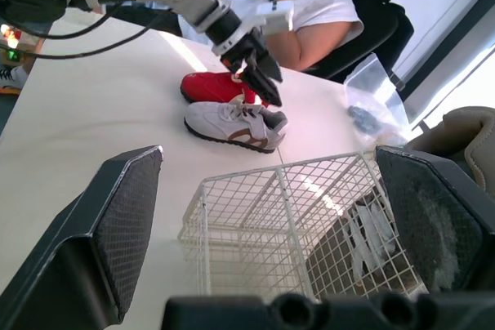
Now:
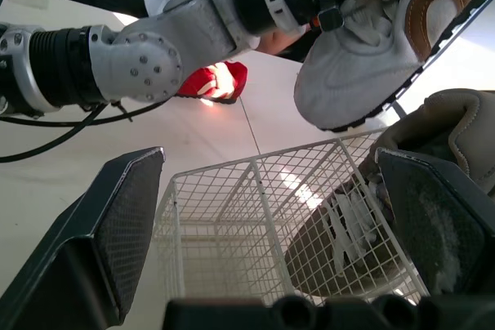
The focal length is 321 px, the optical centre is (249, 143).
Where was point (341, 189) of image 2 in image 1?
[361, 200]
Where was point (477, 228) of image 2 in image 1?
on the gripper
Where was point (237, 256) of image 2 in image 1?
[259, 261]
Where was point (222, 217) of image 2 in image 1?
[246, 224]
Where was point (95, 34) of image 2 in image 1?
moved
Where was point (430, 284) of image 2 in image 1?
on the gripper
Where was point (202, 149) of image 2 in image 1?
[229, 158]
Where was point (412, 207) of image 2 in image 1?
on the gripper
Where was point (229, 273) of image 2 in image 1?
[251, 277]
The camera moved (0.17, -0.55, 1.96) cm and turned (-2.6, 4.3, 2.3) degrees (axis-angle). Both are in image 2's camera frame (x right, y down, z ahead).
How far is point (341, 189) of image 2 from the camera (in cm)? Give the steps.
Match in image 1: (361, 200)
Lens distortion: small
With the camera's turn undone = (361, 200) rotated by (2.6, -4.3, -2.3) degrees = (336, 180)
Shift in y = 180 − 189 = -9 px, too small to triangulate
Depth ≈ 30.6 cm
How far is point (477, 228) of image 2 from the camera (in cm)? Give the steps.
Match in image 1: it moves with the camera, so can't triangulate
Depth ≈ 6.0 cm
